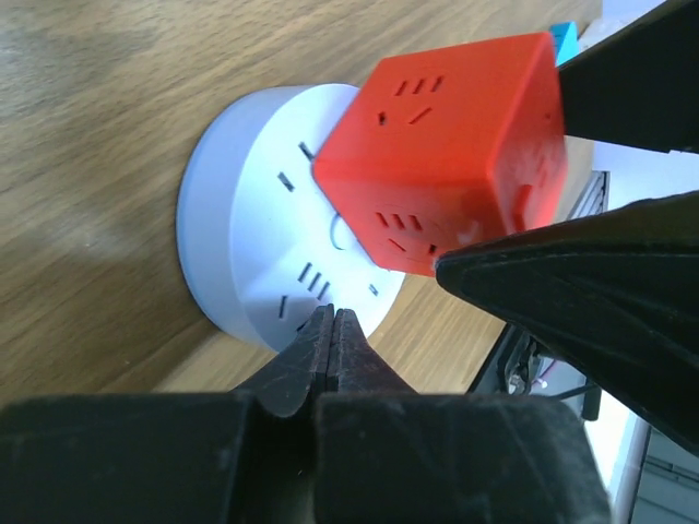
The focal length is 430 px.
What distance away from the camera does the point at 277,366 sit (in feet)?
0.301

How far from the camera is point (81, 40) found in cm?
10.7

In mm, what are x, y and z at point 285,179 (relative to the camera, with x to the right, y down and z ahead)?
(-20, -27, 130)

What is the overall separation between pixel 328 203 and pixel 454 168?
0.052m

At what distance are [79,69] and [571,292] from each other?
13.2 centimetres

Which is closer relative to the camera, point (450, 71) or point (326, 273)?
point (450, 71)

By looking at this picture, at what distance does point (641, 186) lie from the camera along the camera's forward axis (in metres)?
0.627

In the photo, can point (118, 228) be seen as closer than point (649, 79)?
Yes

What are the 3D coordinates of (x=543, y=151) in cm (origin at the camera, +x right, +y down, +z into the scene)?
(5.8, -3.6, 13.0)

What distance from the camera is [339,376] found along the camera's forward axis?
0.281ft

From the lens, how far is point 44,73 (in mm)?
102

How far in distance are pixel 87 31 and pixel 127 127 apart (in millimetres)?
24

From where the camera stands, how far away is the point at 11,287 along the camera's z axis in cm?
10.4

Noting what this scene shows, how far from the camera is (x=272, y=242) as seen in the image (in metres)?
0.130

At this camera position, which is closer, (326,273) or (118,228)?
(118,228)

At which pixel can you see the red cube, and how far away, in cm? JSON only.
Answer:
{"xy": [448, 165], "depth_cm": 10.8}

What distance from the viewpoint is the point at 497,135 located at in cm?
10.6

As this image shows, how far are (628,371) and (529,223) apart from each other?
0.152 ft
